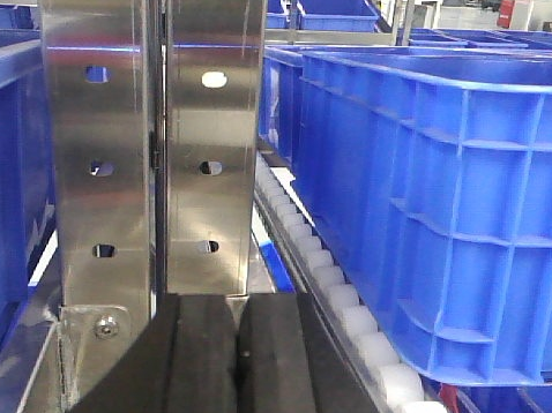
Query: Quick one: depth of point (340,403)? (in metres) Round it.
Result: 0.08 metres.
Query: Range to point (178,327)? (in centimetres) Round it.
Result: 10 centimetres.
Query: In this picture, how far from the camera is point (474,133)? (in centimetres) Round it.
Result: 28 centimetres.
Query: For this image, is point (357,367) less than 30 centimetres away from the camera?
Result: Nope.
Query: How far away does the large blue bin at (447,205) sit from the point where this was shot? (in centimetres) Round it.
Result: 30 centimetres.
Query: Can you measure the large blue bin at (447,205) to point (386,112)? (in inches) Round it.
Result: 4 inches.
